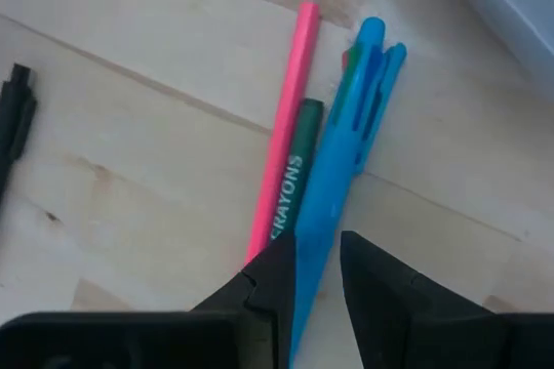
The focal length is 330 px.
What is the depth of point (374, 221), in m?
0.12
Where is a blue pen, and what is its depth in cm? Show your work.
Location: (357, 113)
Edges: (308, 181), (347, 195)
Span in the image = √((347 - 308)² + (195 - 181)²) = 41 px
Real span ≈ 1.4 cm
Depth = focal length × real span / span in the image = 330 × 1.4 / 41 = 11.3 cm
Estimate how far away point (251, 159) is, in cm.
12.9
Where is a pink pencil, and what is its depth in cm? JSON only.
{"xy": [307, 30], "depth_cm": 11.6}
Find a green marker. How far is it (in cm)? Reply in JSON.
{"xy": [311, 109], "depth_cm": 11.7}
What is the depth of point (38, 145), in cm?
15.4
